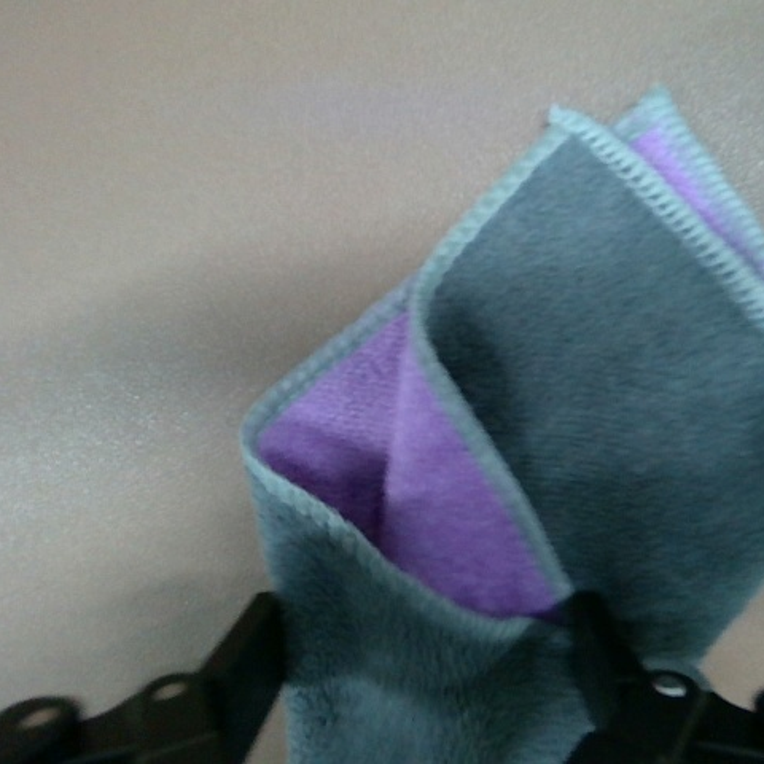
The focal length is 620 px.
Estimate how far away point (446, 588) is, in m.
0.132
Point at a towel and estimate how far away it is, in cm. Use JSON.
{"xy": [597, 401], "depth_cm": 13.2}
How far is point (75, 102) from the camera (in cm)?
13.6
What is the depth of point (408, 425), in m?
0.129
